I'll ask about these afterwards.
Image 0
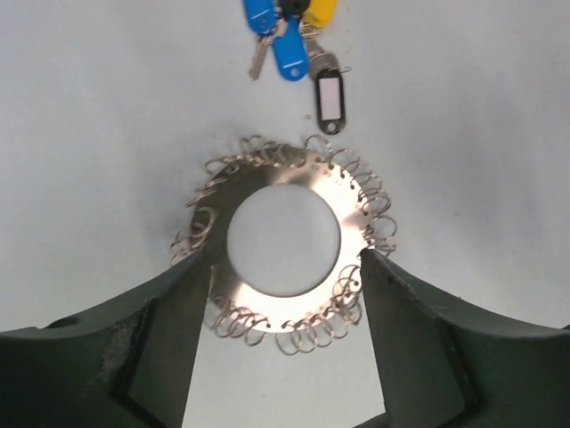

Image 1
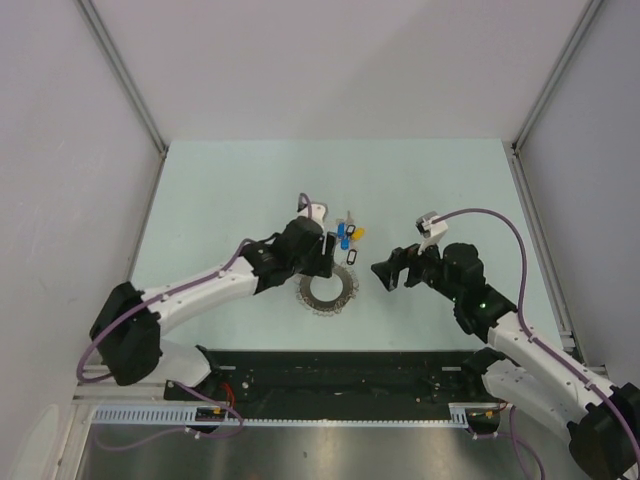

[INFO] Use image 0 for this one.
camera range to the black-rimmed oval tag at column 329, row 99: 259 mm
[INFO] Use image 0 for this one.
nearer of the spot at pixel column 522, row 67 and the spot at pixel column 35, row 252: the spot at pixel column 35, row 252
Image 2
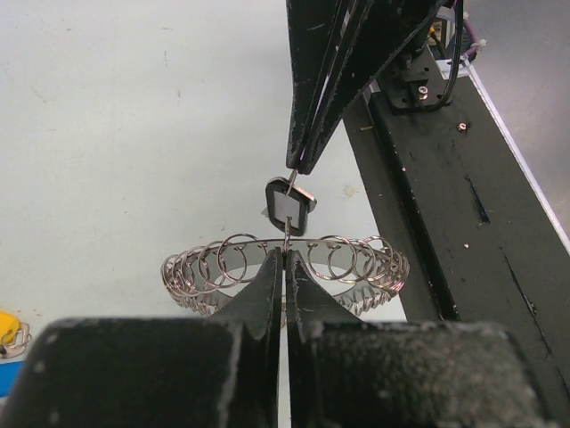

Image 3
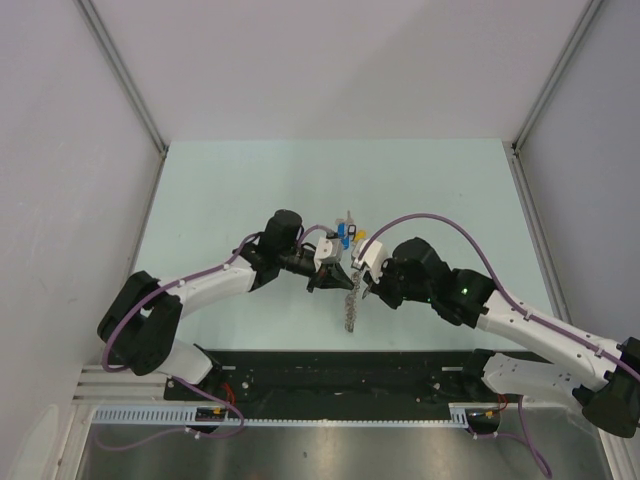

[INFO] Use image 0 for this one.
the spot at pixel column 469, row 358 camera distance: 61 mm
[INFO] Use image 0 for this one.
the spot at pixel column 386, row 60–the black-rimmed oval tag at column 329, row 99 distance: 55 mm
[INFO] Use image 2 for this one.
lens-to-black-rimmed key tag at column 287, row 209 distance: 147 mm
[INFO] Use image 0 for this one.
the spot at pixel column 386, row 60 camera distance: 265 mm
